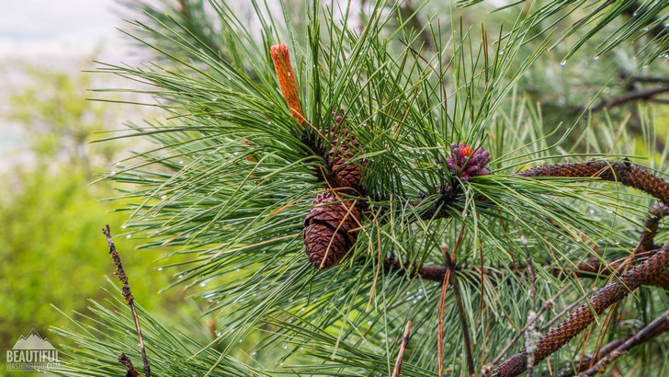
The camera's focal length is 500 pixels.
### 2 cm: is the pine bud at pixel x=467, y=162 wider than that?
Yes.

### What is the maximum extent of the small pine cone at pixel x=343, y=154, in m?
0.074 m.

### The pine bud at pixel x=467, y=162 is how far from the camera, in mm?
456 mm.

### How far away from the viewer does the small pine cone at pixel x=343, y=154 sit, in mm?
478 mm.

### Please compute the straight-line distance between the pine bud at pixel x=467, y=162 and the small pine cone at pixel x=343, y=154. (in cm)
11.5 cm.

